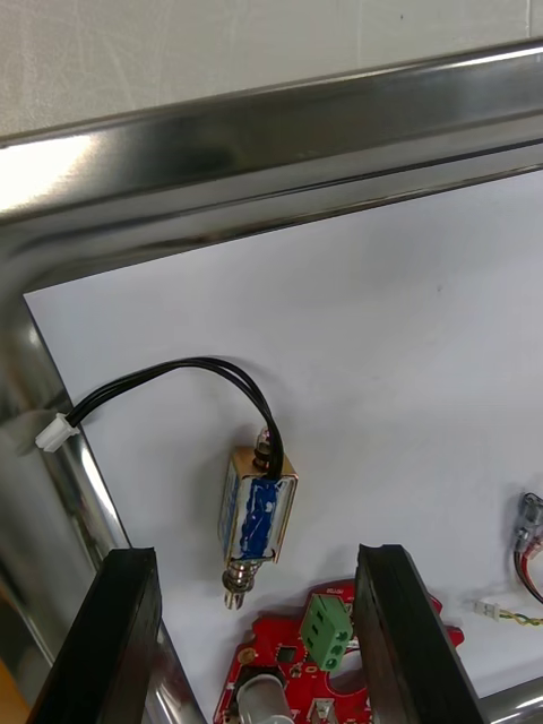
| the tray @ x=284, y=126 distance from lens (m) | 0.07 |
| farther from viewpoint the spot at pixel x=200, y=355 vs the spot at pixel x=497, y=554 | spot at pixel x=497, y=554 |
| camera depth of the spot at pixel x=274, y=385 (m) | 0.12 |
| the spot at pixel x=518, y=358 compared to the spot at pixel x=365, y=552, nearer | spot at pixel x=365, y=552 |
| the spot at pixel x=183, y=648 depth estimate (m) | 0.15 |
